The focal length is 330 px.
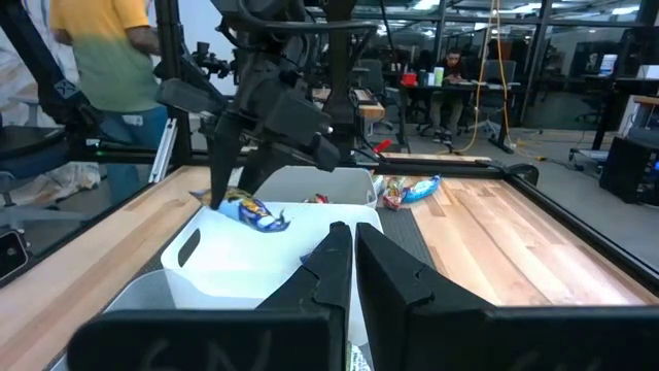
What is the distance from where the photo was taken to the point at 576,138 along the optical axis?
4442mm

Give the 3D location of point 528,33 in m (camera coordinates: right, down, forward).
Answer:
(2.380, -1.815, 3.960)

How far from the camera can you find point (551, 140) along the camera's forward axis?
4.536 metres

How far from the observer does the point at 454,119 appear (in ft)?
13.964

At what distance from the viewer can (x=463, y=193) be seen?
2.158 feet

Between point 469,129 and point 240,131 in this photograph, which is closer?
point 240,131

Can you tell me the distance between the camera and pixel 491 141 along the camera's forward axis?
177.20 inches

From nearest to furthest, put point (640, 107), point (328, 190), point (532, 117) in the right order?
1. point (328, 190)
2. point (640, 107)
3. point (532, 117)

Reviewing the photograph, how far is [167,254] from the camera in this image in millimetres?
297

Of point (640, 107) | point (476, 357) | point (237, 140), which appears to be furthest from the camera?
point (640, 107)

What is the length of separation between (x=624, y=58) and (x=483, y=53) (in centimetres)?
133.0

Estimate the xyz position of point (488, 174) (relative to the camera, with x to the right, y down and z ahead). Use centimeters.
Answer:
(35.5, -2.5, 74.4)

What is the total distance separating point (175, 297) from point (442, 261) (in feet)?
1.034

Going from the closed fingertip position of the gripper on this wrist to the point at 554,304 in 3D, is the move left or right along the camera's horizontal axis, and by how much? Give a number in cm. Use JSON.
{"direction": "right", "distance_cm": 23.4}

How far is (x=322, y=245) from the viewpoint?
8.7 cm

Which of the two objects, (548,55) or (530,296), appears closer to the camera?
(530,296)

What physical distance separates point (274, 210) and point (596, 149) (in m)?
4.677

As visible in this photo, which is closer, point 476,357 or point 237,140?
point 476,357

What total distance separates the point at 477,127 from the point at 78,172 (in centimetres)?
450.6

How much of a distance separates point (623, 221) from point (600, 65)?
5.458 ft

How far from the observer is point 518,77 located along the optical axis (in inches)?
163.04

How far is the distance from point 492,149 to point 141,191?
14.022 feet

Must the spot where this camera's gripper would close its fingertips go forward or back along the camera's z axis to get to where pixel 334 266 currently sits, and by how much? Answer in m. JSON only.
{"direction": "back", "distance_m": 0.035}

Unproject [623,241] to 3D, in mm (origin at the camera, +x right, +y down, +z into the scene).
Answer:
(1900, 361, 2141)

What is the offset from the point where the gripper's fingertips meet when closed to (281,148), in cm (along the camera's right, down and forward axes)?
(-5.8, -5.5, 22.2)

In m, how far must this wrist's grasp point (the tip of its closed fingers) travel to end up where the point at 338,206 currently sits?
0.274

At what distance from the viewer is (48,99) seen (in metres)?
0.710
